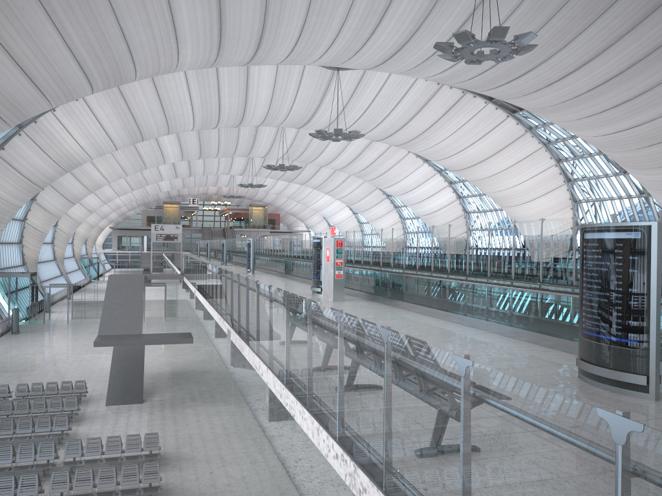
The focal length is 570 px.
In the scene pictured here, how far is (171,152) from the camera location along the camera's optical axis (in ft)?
198

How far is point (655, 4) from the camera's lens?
2711cm

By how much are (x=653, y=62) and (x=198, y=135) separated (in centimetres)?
4196

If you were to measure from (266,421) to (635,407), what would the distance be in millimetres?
17521

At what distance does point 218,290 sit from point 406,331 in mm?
4714

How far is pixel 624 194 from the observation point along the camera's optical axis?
46.0 metres

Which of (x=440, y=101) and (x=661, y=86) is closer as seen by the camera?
(x=661, y=86)

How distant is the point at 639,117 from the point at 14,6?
3225 cm

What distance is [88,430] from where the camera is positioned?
20.0 metres

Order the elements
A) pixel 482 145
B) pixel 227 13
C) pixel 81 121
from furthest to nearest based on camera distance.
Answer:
1. pixel 482 145
2. pixel 81 121
3. pixel 227 13

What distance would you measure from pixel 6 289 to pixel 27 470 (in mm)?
34567

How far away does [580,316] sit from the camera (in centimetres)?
696

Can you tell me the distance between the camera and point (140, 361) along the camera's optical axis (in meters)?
26.4

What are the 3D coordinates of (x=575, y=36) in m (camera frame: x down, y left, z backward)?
(-10.65, -12.31, -28.85)

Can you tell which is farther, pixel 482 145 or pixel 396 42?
pixel 482 145

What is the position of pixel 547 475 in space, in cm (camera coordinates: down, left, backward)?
(86, -82, -216)

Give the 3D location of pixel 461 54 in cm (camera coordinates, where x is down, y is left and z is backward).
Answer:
(-766, -518, -2269)

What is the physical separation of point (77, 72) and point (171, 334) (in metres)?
12.2

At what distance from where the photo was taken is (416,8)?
26.8 meters

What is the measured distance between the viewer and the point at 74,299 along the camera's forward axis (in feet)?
153

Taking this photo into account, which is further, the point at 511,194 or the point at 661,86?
the point at 511,194

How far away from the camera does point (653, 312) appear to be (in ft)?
19.7

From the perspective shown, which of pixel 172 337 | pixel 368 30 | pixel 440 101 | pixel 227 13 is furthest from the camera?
pixel 440 101
